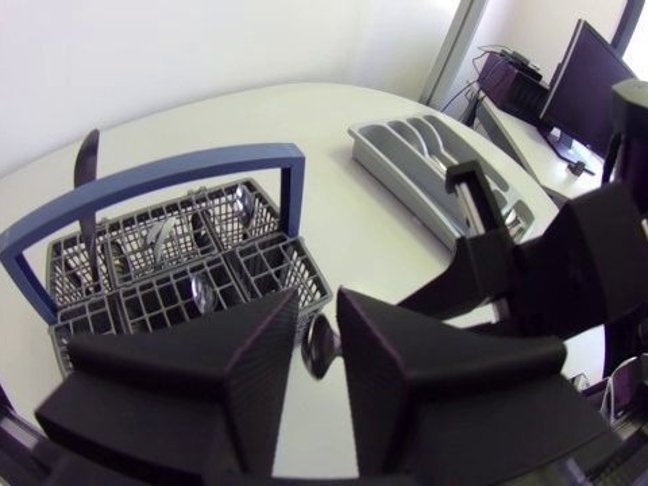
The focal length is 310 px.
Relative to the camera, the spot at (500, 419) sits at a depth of three centimetres.
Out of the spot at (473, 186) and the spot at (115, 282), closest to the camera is the spot at (473, 186).
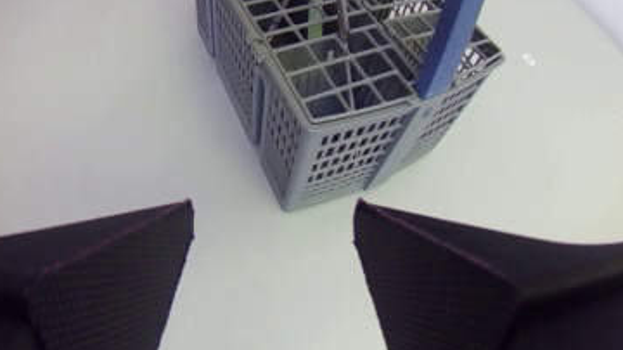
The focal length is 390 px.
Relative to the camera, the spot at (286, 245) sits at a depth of twenty-seven centimetres.
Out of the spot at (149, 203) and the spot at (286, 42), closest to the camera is the spot at (286, 42).
